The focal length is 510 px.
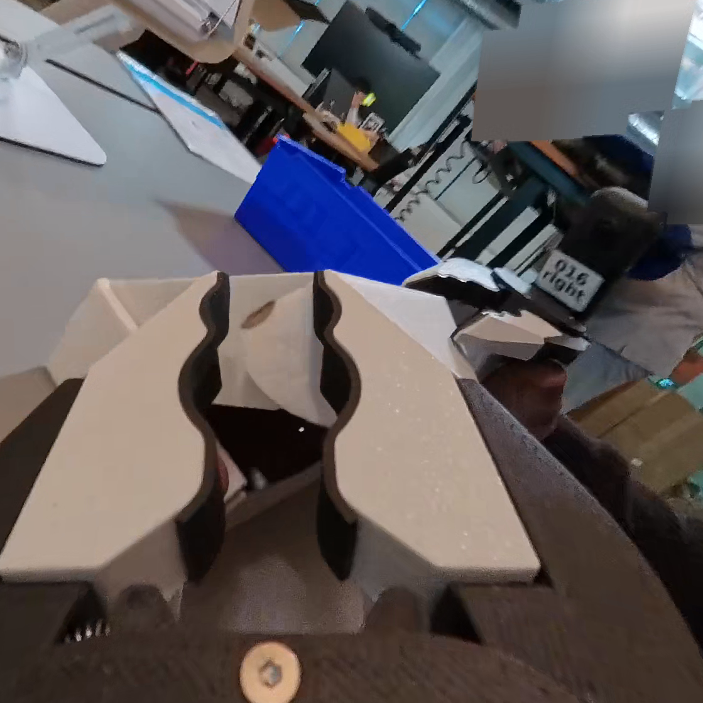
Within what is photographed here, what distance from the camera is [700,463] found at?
171.97 inches

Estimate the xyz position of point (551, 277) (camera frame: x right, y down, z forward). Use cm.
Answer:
(13.9, -5.4, 39.2)

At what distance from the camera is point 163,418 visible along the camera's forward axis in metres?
0.082

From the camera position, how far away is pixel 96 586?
0.195 feet

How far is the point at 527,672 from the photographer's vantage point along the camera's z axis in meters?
0.055

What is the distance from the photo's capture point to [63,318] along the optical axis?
0.239 metres

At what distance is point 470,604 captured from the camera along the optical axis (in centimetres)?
6.5

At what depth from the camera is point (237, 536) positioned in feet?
0.746

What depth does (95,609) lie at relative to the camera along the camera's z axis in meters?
0.059

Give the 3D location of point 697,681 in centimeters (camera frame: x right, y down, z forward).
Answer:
(3.5, 3.5, 6.1)

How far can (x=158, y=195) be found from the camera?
17.74 inches

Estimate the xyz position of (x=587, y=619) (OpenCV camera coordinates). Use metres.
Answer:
(0.026, 0.031, 0.065)
